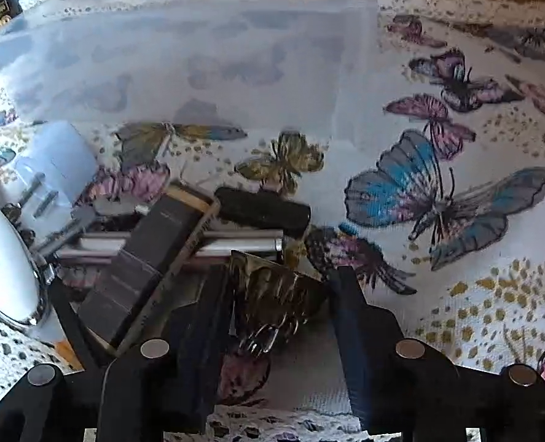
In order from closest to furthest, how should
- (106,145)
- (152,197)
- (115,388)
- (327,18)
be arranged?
(115,388) < (327,18) < (152,197) < (106,145)

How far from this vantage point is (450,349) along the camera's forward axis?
0.319 ft

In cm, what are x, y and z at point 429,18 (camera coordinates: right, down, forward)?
(14.8, -18.7, 29.6)

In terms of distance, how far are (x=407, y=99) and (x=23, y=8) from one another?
0.42m

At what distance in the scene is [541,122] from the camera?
0.618 ft

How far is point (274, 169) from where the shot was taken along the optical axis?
0.595ft

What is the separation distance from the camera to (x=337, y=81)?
6.59 inches

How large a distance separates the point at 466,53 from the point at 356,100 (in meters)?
0.15

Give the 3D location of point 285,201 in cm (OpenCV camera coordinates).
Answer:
(0.6, -0.8, 16.4)

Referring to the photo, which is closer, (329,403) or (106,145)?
(329,403)

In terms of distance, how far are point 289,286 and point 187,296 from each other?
0.139 ft

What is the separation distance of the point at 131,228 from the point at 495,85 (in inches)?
9.52

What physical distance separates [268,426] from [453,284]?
0.07 m

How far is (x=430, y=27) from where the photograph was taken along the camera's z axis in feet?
0.92

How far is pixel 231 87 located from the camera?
18.4 centimetres

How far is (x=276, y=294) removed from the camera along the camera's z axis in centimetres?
11.3

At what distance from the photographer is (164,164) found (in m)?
0.19

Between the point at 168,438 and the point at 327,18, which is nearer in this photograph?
the point at 168,438

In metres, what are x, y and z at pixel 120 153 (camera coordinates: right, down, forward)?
(-0.085, -0.036, 0.199)

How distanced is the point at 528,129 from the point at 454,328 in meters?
0.15

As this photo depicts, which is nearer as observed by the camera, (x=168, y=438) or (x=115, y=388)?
(x=115, y=388)

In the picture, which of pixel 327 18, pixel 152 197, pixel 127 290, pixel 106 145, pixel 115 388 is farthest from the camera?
pixel 106 145

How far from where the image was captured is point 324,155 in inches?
7.30
